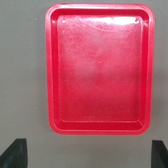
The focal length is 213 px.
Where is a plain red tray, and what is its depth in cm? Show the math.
Pixel: (99, 71)
Edge pixels: (100, 4), (100, 134)
Apparent span = 134 - 4 = 130 px
Real span ~ 32.8 cm
Distance = focal length * real span / apparent span = 213 * 32.8 / 130 = 53.7 cm
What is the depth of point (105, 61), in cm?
55.2
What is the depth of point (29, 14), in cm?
53.7
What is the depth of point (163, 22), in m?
0.54
